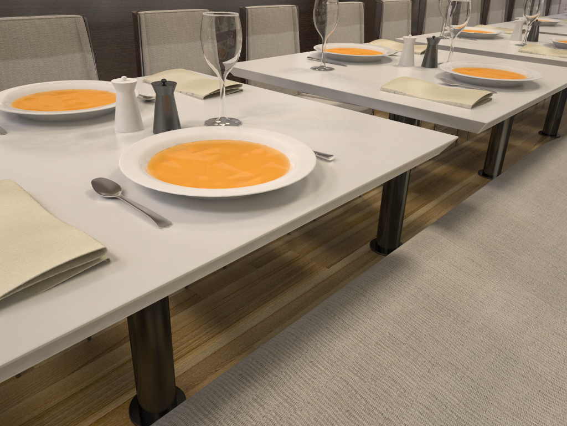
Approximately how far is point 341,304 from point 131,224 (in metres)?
0.43

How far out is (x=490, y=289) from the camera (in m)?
1.03

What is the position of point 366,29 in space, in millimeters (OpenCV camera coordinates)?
(703, -1370, 4137)

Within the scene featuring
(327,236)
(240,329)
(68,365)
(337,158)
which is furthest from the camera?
(327,236)

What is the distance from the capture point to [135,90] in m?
1.20

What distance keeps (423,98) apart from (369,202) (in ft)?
3.93

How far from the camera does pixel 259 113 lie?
1.16 meters

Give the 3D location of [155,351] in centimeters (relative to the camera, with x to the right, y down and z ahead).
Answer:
(-31, 38, 118)

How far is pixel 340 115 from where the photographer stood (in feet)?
3.86

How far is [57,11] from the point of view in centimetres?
263

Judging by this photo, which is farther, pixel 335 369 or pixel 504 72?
pixel 504 72

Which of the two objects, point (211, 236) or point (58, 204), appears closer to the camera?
point (211, 236)

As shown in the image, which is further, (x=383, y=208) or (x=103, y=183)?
(x=383, y=208)

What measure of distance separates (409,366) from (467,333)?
162 mm

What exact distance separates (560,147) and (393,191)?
2.02 feet

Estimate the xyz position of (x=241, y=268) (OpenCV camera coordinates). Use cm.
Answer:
(-16, 30, 193)

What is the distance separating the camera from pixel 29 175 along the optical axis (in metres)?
0.79

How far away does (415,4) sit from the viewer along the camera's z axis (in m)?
4.20

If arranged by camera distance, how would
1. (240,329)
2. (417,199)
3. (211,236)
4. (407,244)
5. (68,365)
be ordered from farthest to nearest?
1. (417,199)
2. (240,329)
3. (68,365)
4. (407,244)
5. (211,236)

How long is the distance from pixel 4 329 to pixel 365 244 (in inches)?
69.6

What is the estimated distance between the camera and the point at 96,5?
2.77 metres

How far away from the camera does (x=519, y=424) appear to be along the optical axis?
30.2 inches

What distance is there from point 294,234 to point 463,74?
3.28 ft
